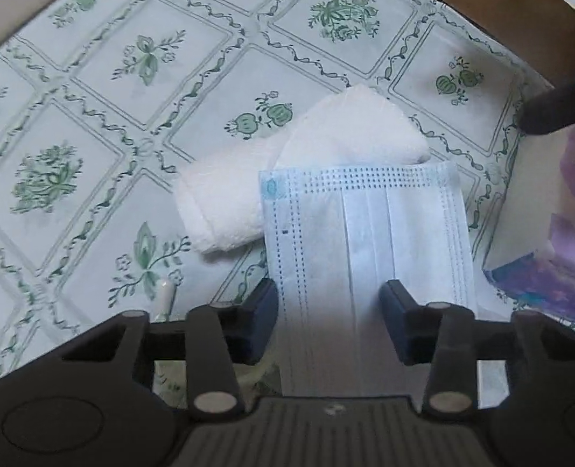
Measured from the camera, the table at (x=75, y=76) is 8.4in away.
Comparing how far the spot at (x=353, y=348) and the spot at (x=158, y=198) are from the camera, the farther is the spot at (x=158, y=198).
Of the two, the spot at (x=420, y=95) and the spot at (x=146, y=307), the one nearest the camera is the spot at (x=146, y=307).
The camera sees the spot at (x=425, y=25) at a depth of 9.3in.
The spot at (x=404, y=260) sits 6.5in from the camera.
Straight-line distance, the table at (x=75, y=76) to the spot at (x=353, y=348): 8.7in.
